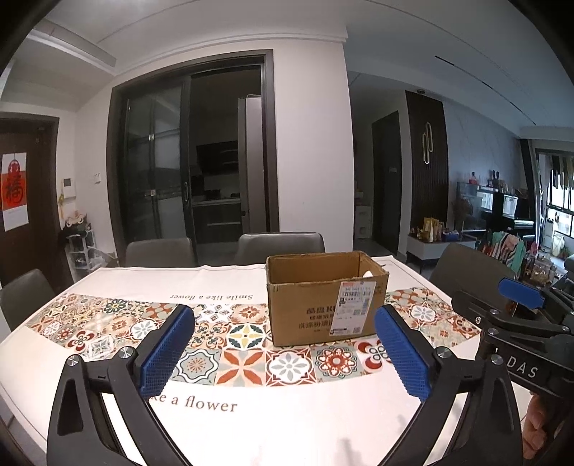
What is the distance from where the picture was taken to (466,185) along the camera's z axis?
2251mm

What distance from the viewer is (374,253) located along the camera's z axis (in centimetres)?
304.4

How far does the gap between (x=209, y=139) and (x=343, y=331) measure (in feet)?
12.006

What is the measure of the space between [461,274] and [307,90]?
1.556m

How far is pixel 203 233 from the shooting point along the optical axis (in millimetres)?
3462

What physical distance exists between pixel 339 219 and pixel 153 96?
1.973 m

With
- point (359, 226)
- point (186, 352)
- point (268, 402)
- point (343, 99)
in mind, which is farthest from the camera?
point (359, 226)

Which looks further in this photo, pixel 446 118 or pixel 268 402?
pixel 446 118

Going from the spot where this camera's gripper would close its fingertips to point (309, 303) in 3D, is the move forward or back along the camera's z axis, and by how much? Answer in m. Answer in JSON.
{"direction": "forward", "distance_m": 0.254}

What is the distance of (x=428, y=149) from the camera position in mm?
2139

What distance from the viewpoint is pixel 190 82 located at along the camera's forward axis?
1.373m

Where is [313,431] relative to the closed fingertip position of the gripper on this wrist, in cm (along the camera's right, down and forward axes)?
(4.1, 23.1, 9.7)

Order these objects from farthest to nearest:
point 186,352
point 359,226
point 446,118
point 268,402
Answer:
point 359,226 → point 446,118 → point 186,352 → point 268,402

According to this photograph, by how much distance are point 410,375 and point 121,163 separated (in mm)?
2249

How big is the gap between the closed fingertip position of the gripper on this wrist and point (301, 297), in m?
0.258

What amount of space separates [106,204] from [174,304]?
5.530 ft

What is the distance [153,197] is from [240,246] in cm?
127.3

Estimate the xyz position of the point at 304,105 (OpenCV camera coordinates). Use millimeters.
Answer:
(150, -1023, 1403)

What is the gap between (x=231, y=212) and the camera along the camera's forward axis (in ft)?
11.264

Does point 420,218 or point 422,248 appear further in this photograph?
point 420,218

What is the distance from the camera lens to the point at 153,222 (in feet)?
5.596

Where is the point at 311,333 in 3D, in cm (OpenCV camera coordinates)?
(5.4, 17.6, 40.7)

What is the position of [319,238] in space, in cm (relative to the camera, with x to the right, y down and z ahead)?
(14.2, -2.0, 90.1)

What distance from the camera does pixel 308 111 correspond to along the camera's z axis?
55.77 inches

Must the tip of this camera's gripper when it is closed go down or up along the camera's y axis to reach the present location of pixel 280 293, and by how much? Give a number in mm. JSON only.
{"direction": "down", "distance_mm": 50}

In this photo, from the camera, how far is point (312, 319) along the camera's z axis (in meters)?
0.396
